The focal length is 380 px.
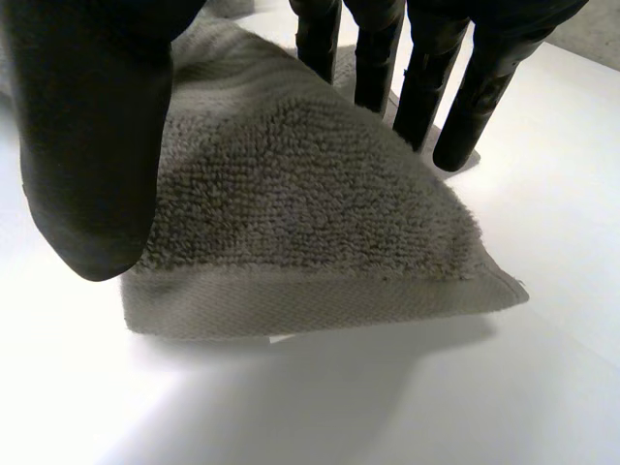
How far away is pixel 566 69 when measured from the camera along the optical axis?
0.486 metres

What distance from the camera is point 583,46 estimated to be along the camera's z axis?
541 mm

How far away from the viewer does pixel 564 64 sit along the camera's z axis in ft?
1.630

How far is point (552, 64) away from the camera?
490 mm

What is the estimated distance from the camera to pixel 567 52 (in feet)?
1.761
